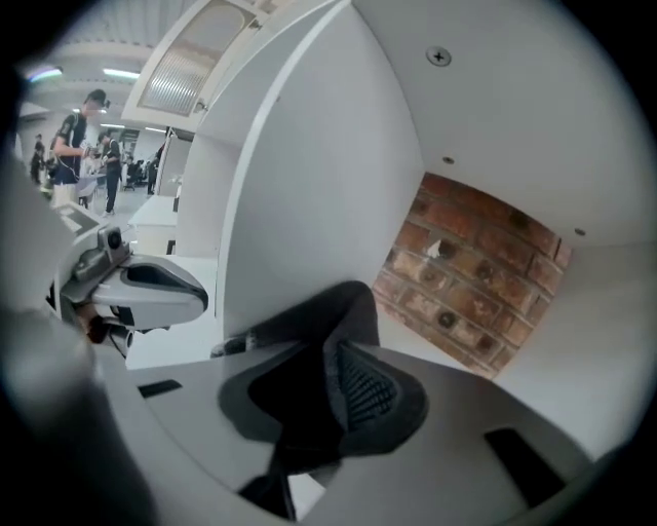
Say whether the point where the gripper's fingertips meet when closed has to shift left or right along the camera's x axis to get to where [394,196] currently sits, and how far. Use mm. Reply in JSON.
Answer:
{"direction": "right", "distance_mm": 74}

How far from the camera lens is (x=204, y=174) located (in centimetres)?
46.2

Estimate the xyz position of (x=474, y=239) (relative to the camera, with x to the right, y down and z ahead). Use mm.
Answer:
(261, -41, 220)

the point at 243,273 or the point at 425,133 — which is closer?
the point at 243,273

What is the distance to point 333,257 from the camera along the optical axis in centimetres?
11.9

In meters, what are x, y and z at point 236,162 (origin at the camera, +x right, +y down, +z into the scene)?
(-0.402, -0.424, 0.531)

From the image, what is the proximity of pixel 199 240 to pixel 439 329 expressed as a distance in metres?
0.902

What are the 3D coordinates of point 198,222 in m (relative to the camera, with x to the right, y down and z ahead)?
(-0.570, -0.173, 0.535)

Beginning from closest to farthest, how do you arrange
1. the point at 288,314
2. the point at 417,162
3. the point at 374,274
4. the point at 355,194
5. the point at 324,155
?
the point at 324,155 < the point at 355,194 < the point at 288,314 < the point at 417,162 < the point at 374,274

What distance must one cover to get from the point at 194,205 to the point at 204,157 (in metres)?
0.198

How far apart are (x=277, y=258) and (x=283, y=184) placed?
3.8 cm

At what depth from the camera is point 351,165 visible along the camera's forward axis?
84 millimetres

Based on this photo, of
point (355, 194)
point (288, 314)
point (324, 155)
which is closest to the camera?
point (324, 155)

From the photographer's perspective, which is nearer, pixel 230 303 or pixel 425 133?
pixel 230 303

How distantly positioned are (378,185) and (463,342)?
337 millimetres

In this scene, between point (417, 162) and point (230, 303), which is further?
point (417, 162)

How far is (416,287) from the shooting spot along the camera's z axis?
11.38 inches

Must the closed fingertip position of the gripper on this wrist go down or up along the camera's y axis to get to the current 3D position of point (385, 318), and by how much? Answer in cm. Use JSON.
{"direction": "down", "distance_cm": 4.0}

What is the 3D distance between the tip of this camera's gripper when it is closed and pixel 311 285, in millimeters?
40

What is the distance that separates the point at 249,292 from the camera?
7.7cm

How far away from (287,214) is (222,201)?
2.369ft

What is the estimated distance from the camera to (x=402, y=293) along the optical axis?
30.6cm

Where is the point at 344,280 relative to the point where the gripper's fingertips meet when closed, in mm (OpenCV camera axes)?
(20, -34, 50)

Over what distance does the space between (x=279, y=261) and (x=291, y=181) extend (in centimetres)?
4.2

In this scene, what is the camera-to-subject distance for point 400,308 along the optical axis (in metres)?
0.310

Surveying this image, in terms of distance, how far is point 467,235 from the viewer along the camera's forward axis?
0.747ft

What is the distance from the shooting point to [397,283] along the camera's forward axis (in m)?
0.311
